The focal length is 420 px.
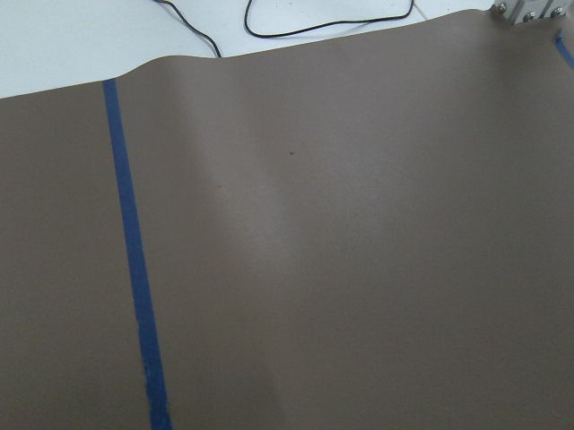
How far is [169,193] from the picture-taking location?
0.933ft

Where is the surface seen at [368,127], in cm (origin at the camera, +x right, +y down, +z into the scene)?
(6.3, -7.0, 32.4)

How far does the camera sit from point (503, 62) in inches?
14.60

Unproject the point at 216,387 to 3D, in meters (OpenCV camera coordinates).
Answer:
(-0.038, 0.091, 0.223)

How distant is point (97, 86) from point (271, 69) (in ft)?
0.47

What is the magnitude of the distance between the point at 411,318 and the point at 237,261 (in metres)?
0.11

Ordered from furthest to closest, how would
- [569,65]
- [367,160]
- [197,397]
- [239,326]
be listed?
[569,65] → [367,160] → [239,326] → [197,397]

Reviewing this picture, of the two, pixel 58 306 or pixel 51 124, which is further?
pixel 51 124

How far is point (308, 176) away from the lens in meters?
0.30

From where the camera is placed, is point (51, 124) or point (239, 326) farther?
point (51, 124)

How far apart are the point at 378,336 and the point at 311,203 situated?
0.10 m

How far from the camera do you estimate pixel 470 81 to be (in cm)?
35.6

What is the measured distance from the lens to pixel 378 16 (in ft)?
1.90

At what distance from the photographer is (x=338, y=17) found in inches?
22.60

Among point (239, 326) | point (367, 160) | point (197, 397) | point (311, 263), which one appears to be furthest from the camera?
point (367, 160)

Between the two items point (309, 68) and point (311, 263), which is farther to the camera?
point (309, 68)

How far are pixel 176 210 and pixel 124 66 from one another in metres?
0.31

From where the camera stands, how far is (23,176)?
11.30 inches

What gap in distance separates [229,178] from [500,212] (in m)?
0.19

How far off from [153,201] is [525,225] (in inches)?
9.94

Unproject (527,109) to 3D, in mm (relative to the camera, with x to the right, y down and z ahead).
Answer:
(197, -89, 342)

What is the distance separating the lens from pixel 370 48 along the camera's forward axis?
14.69 inches

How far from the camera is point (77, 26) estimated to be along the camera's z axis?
538mm
